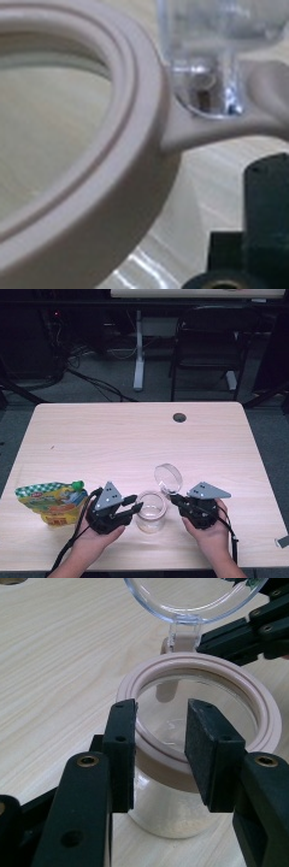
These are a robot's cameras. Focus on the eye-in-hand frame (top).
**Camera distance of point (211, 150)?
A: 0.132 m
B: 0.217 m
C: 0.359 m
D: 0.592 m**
B

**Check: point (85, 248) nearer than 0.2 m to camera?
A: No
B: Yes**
B

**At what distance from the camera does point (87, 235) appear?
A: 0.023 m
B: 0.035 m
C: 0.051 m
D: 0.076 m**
D

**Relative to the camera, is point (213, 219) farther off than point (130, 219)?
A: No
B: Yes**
B

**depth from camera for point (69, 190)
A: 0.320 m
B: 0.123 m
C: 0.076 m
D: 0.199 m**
C

